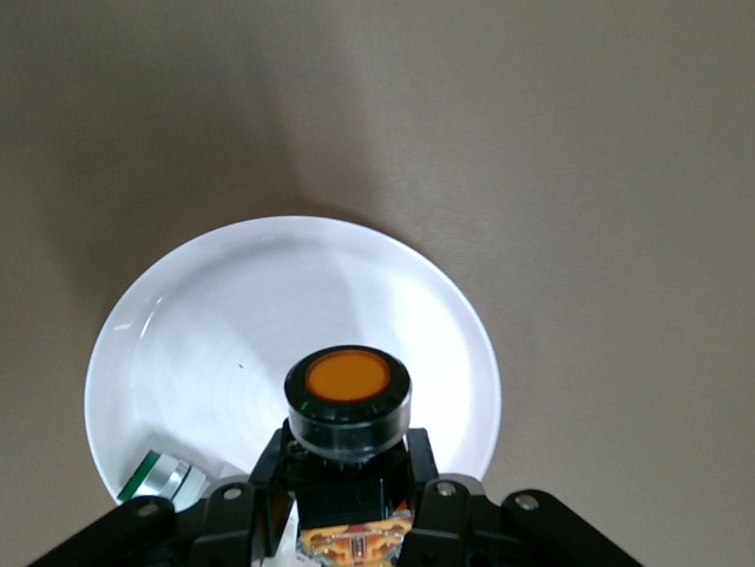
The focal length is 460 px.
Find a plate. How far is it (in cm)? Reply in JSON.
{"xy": [197, 347], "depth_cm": 20.8}
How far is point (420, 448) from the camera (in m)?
0.142
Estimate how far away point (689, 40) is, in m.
0.198
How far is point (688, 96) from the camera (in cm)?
20.4
